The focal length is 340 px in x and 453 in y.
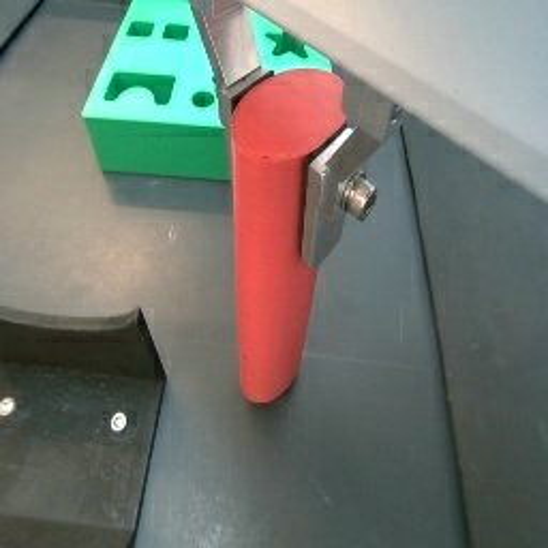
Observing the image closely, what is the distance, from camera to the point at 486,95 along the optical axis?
0.062 metres

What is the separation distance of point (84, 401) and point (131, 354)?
0.172 feet

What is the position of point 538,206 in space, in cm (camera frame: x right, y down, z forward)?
(19.9, -3.7, 24.3)

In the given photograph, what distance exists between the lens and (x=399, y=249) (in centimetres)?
31.2

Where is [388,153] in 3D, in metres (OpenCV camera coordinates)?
(0.135, -0.101, 0.371)

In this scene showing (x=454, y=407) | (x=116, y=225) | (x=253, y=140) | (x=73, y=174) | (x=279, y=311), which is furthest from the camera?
(x=73, y=174)

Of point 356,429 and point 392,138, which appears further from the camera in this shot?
point 392,138

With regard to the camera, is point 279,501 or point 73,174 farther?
point 73,174

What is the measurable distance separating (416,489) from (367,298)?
11.4cm

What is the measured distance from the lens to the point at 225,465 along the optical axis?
0.733ft

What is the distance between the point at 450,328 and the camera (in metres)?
0.260

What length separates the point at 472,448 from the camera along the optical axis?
0.221m

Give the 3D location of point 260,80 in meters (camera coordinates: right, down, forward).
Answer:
(-0.003, -0.057, 0.130)

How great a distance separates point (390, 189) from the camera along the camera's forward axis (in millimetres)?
346

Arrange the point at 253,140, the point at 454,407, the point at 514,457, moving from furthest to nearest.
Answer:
the point at 454,407
the point at 514,457
the point at 253,140

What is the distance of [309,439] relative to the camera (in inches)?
9.18

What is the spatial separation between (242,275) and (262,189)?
0.148 ft

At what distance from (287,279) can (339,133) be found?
0.184 feet

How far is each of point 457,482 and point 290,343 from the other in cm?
14.4

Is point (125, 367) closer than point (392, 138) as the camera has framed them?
Yes

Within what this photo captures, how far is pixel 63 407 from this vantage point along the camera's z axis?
0.227 meters

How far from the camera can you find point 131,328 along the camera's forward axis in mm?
189

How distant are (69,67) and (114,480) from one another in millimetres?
384
